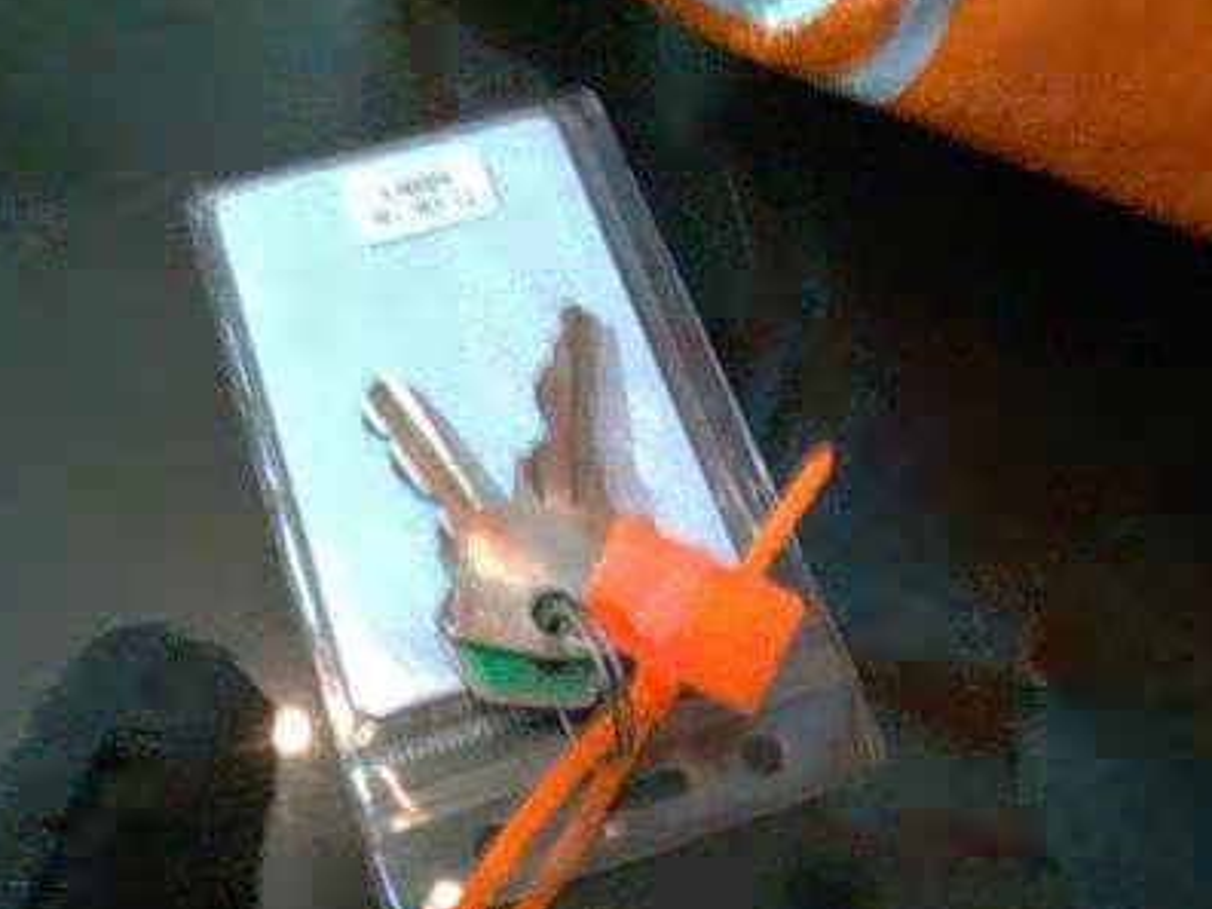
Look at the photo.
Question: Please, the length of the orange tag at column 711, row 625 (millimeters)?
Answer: 24 millimeters

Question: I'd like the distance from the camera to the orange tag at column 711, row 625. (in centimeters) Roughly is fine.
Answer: 14 centimeters

